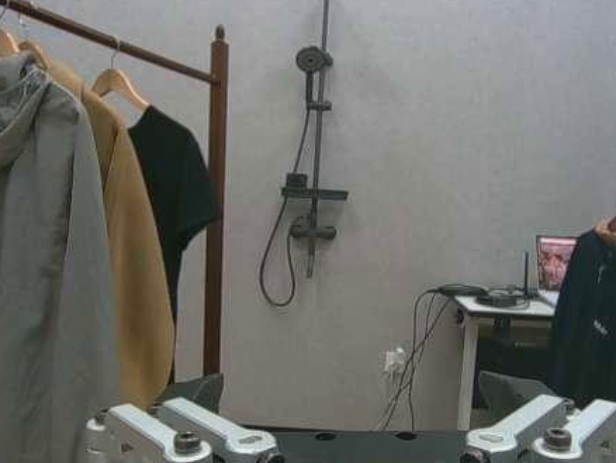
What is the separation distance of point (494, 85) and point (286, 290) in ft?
4.163

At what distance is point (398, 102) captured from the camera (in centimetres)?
241.2

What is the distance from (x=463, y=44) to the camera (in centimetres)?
238.5

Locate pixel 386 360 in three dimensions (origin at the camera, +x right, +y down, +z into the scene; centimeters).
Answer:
(35.2, 58.6, 247.8)

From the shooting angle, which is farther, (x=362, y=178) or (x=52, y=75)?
(x=362, y=178)

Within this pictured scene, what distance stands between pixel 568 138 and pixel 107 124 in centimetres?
206.0

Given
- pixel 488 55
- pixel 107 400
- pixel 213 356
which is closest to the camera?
pixel 107 400

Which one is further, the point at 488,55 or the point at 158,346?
the point at 488,55

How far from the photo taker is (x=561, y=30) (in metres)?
2.361

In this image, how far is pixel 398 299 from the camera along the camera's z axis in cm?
246.0

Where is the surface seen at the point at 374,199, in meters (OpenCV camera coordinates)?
(0.293, -0.139, 2.440)

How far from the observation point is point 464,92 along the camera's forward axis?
239.6 cm

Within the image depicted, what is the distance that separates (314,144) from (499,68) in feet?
2.816

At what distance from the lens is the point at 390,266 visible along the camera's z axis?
2453 mm

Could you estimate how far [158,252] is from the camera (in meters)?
1.001

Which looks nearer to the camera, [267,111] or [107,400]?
[107,400]

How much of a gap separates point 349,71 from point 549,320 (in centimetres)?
130.5

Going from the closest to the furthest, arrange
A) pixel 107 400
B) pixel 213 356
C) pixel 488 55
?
pixel 107 400 → pixel 213 356 → pixel 488 55

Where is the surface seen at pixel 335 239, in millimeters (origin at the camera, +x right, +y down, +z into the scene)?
(122, 40, 2459)

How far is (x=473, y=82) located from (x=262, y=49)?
3.006 feet

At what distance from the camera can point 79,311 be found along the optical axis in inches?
33.91

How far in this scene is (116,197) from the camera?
0.944 metres

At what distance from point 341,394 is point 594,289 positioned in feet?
4.276
